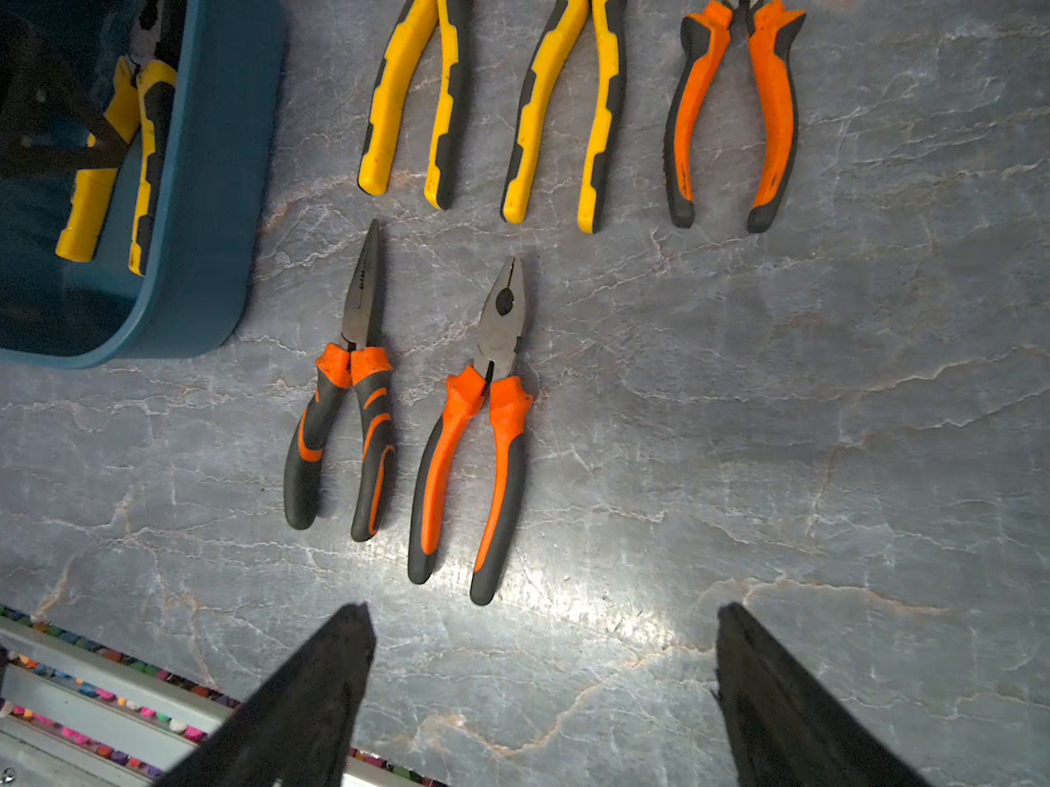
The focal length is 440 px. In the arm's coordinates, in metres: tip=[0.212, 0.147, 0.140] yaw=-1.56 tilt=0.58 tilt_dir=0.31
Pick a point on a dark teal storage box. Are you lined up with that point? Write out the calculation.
Dark teal storage box: at (14, 304)
Going straight down, the gripper lands at: (588, 513)
Error right in the picture ≈ -0.330 m
Error up in the picture ≈ 0.105 m
Picture right, in the arm's axes = (cos(yaw), sin(yaw)) = (cos(-1.56), sin(-1.56)) = (0.011, -1.000)
Picture up, in the arm's axes = (-sin(yaw), cos(yaw)) = (1.000, 0.011)
Move = error right * picture right + error up * picture up = -0.330 * (0.011, -1.000) + 0.105 * (1.000, 0.011) = (0.101, 0.331) m
Target = tip + move = (0.212, 0.147) + (0.101, 0.331) = (0.313, 0.478) m
Distance to move = sqrt(0.101^2 + 0.331^2) = 0.346 m
Lined up (within 0.02 m)? 0.346 >= 0.02, so no
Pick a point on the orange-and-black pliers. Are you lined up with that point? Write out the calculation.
Orange-and-black pliers: at (705, 28)
Going straight down, the gripper lands at: (588, 513)
Error right in the picture ≈ 0.056 m
Error up in the picture ≈ 0.210 m
Picture right, in the arm's axes = (cos(yaw), sin(yaw)) = (cos(-1.56), sin(-1.56)) = (0.011, -1.000)
Picture up, in the arm's axes = (-sin(yaw), cos(yaw)) = (1.000, 0.011)
Move = error right * picture right + error up * picture up = 0.056 * (0.011, -1.000) + 0.210 * (1.000, 0.011) = (0.211, -0.054) m
Target = tip + move = (0.212, 0.147) + (0.211, -0.054) = (0.423, 0.093) m
Distance to move = sqrt(0.211^2 + (-0.054)^2) = 0.218 m
Lined up (within 0.02 m)? 0.218 >= 0.02, so no
